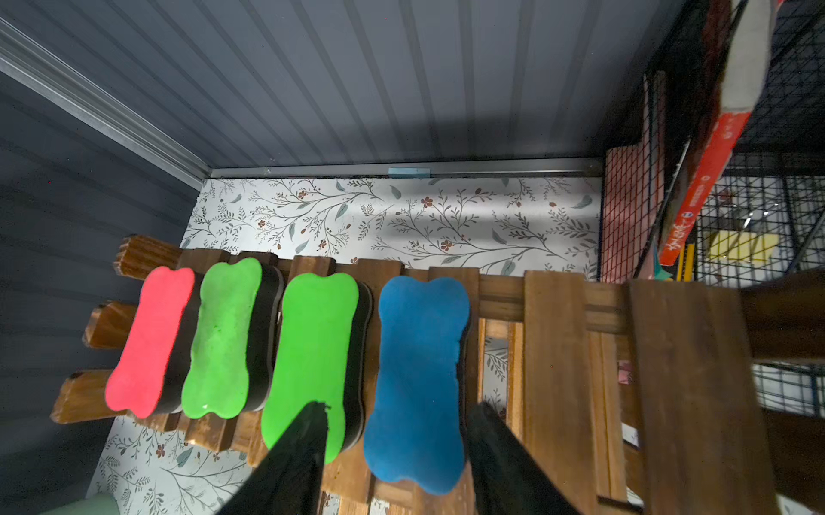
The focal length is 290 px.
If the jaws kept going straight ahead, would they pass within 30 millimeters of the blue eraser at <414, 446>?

yes

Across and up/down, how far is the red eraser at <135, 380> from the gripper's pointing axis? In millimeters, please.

It's 134 millimeters left and 32 millimeters down in the gripper's frame.

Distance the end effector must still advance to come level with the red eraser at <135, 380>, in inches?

1.6 inches along the approach axis.

